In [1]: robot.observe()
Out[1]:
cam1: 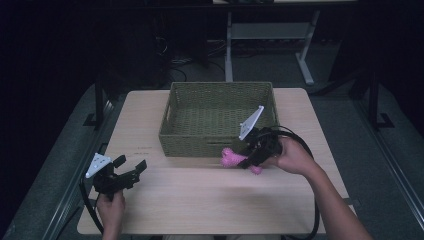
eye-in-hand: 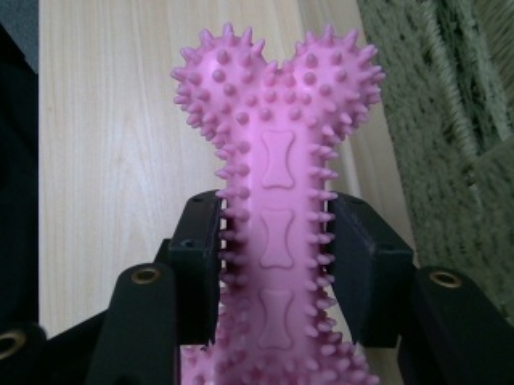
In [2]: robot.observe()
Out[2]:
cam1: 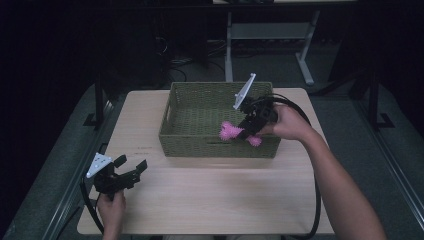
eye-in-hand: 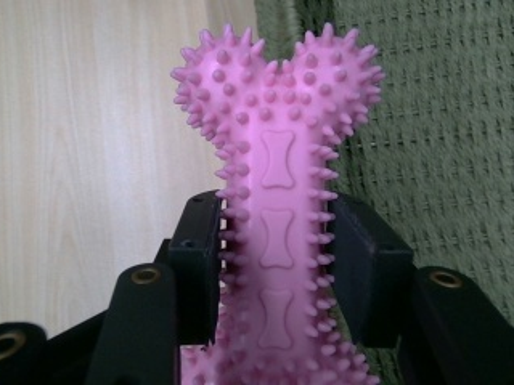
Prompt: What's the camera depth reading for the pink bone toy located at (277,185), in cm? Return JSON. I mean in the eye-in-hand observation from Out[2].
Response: {"value_cm": 7.8}

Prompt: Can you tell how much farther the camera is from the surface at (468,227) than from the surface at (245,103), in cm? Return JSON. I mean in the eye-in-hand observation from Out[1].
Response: {"value_cm": 8.0}

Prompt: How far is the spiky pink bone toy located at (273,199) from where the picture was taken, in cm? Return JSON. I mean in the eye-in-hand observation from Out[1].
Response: {"value_cm": 7.8}

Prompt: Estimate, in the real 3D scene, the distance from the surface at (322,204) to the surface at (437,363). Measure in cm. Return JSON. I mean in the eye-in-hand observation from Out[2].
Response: {"value_cm": 3.8}

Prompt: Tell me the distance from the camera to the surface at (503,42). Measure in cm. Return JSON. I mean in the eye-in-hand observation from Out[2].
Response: {"value_cm": 27.8}

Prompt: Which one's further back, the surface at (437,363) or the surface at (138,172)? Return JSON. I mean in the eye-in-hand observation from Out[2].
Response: {"value": "surface at (138,172)"}

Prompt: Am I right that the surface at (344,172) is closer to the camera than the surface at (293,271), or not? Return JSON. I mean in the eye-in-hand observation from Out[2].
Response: {"value": false}

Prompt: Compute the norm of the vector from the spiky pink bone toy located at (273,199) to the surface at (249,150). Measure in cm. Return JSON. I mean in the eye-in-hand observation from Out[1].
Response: {"value_cm": 1.2}

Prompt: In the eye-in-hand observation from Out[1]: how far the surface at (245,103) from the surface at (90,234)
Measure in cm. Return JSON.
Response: {"value_cm": 19.1}

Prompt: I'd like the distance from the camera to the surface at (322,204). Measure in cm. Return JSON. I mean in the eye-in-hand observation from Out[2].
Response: {"value_cm": 8.1}

